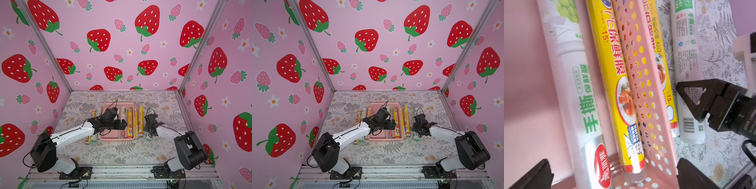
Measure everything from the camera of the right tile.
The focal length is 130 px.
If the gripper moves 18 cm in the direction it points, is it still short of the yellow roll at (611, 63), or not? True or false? False.
